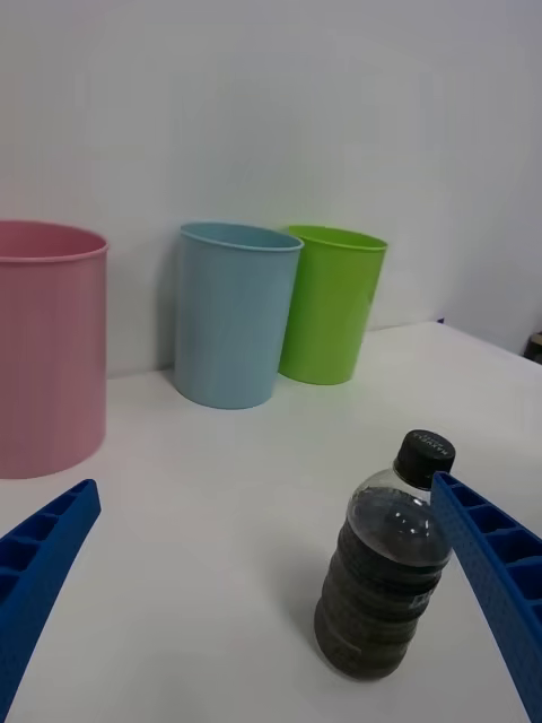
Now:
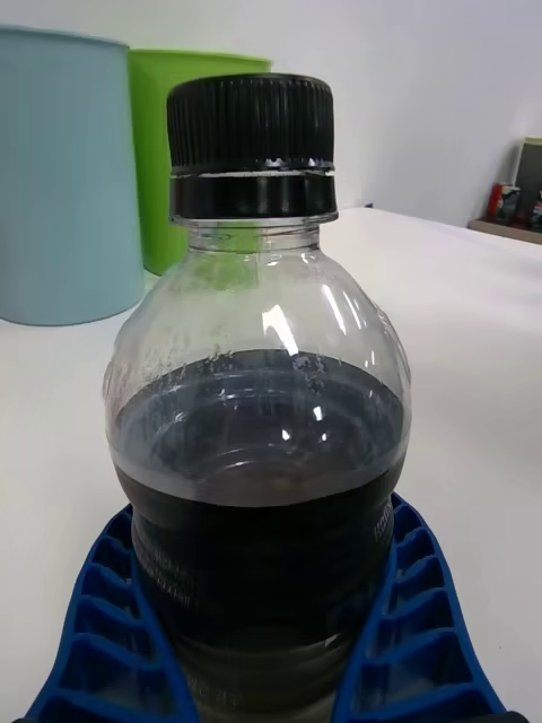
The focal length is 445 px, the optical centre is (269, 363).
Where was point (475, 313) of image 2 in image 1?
[515, 442]
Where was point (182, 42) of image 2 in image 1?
[323, 216]
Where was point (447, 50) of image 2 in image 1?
[522, 205]
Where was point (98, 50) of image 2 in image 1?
[289, 256]
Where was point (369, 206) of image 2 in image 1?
[441, 321]
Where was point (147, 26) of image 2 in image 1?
[303, 208]
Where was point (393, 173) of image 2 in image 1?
[464, 295]
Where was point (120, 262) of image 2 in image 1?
[268, 373]
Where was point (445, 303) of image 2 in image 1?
[493, 430]
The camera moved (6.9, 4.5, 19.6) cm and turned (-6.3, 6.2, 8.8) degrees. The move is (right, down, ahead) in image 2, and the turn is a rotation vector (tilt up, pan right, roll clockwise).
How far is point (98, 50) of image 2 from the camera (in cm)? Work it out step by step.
Match in image 1: (289, 256)
Lens distortion: small
Without the rotation = (289, 256) rotated by (6.3, -6.2, -8.8) degrees = (220, 204)
Parallax in y = 204 - 50 = 154 px
Pixels from centre = 204 - 363 = -159 px
Depth = (focal length * move down - pixels from centre * move ahead) / parallax = (445 * 4.5 - (-159) * 19.6) / 154 = (2002.5 - (-3116.4)) / 154 = 5118.9 / 154 = 33.2 cm
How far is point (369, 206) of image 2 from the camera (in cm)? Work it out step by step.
Match in image 1: (441, 321)
Lens distortion: small
Without the rotation = (441, 321) rotated by (6.3, -6.2, -8.8) degrees = (379, 251)
Parallax in y = 251 - 206 = 45 px
Pixels from centre = 251 - 363 = -112 px
Depth = (focal length * move down - pixels from centre * move ahead) / parallax = (445 * 4.5 - (-112) * 19.6) / 45 = (2002.5 - (-2195.2)) / 45 = 4197.7 / 45 = 93.3 cm
